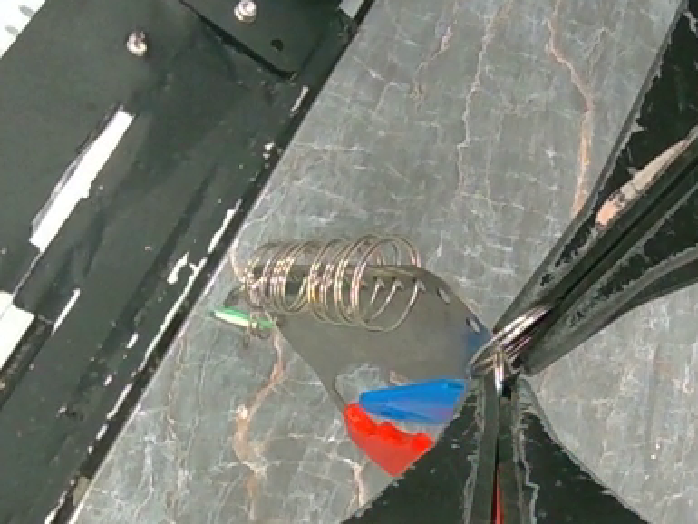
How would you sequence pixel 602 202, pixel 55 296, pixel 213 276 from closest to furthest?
pixel 602 202, pixel 55 296, pixel 213 276

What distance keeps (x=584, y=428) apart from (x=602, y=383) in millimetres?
31

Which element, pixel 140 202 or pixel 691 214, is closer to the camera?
pixel 691 214

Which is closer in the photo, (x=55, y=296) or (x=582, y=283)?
(x=582, y=283)

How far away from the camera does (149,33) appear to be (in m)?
0.390

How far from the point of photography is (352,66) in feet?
1.402

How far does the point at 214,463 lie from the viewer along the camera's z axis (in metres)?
0.382

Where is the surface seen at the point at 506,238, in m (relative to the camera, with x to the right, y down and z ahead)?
(0.092, -0.014, 0.448)

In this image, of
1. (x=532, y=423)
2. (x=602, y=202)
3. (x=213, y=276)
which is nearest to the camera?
(x=532, y=423)

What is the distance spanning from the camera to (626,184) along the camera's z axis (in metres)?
0.131

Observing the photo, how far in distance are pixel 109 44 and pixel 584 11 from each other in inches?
10.99

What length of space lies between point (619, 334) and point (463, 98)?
0.570 ft

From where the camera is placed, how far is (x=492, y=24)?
0.460 meters

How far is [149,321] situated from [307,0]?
0.177 meters

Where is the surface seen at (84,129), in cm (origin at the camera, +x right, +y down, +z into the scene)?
(-11.2, -5.7, 37.6)

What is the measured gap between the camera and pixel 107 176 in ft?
1.241

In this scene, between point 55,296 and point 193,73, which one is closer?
point 55,296

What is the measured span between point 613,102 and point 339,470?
28.4 cm

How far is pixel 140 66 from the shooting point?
1.270 feet

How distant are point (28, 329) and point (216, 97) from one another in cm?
13.4

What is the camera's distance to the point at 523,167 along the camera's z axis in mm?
457

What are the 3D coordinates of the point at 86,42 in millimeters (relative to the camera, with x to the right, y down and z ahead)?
(-112, -96, 380)

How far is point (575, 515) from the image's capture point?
78 mm
